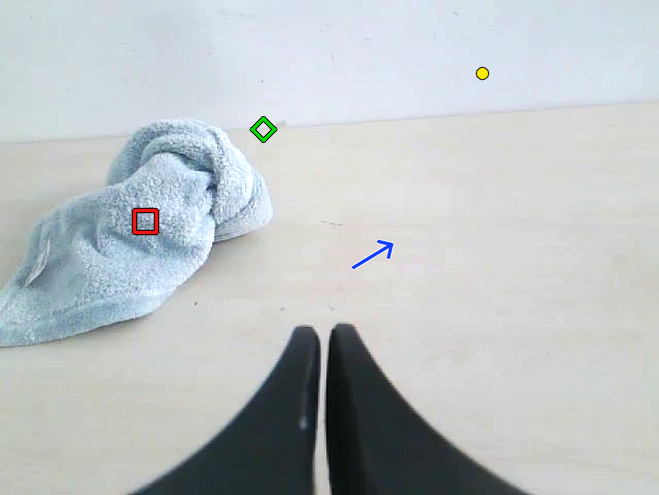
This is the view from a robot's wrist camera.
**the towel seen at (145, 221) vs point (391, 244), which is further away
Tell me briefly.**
It would be point (391, 244).

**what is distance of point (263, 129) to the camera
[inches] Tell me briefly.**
I'd say 26.9 in.

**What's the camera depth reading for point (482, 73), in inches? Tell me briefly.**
23.6 in or so.

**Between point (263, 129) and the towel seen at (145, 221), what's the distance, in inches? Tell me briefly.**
I get 13.3 in.

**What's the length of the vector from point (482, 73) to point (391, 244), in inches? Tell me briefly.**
Straight line: 10.9 in.

